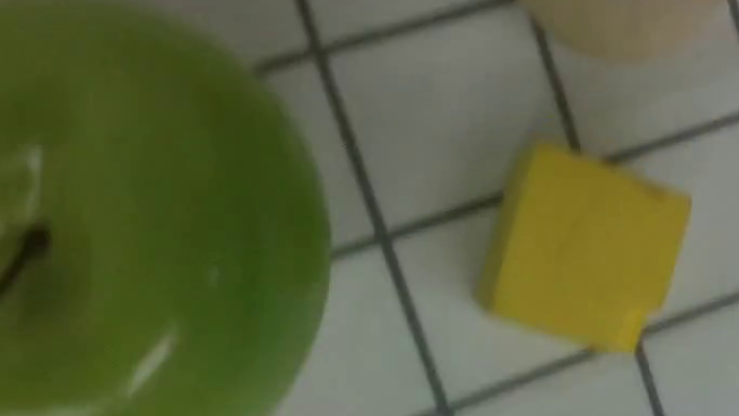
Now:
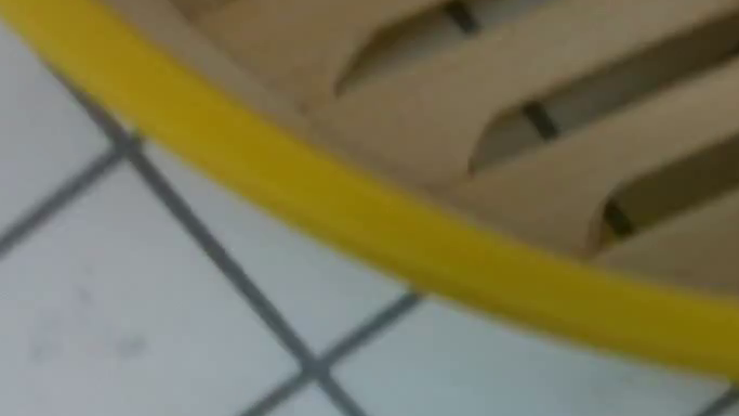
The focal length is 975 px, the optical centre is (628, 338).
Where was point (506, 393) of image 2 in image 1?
out of view
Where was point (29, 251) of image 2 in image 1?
out of view
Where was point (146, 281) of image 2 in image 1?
out of view
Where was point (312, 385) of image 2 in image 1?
out of view
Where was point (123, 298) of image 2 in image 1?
out of view
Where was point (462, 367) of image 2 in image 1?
out of view
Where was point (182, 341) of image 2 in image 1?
out of view
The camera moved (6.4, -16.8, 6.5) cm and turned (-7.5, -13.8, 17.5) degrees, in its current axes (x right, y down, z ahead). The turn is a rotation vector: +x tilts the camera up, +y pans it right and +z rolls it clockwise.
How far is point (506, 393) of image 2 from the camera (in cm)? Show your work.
Same point in image 1: out of view, so can't triangulate
Depth by eye ~ 14.5 cm
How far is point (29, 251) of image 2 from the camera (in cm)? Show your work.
Same point in image 1: out of view, so can't triangulate
Depth by eye ~ 13.8 cm
